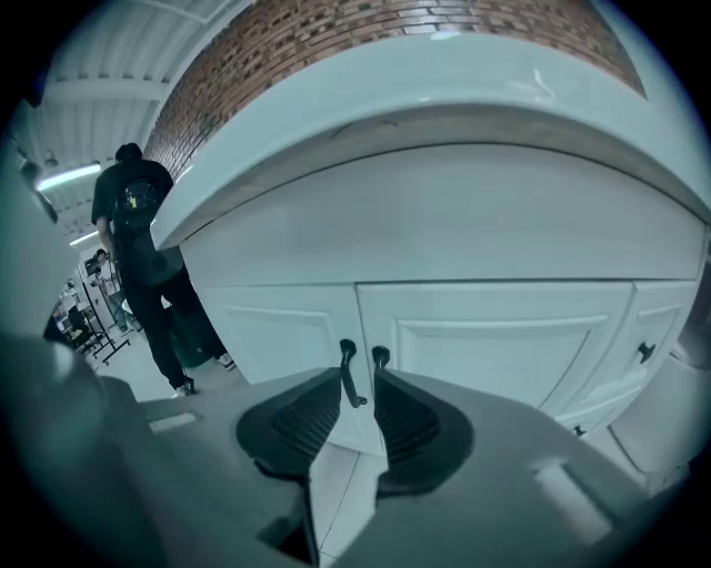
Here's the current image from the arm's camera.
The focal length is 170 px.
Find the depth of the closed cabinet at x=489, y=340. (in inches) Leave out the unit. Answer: 4.6
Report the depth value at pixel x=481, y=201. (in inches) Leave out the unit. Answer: 3.2
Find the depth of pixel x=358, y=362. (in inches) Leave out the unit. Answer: 7.0
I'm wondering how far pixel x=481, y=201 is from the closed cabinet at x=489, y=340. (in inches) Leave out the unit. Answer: 4.3
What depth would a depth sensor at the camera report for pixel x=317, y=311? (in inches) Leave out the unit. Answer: 6.5
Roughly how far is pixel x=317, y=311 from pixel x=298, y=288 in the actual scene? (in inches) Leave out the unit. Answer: 1.1
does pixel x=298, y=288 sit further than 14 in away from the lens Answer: no
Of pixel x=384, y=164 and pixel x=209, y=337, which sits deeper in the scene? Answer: pixel x=209, y=337
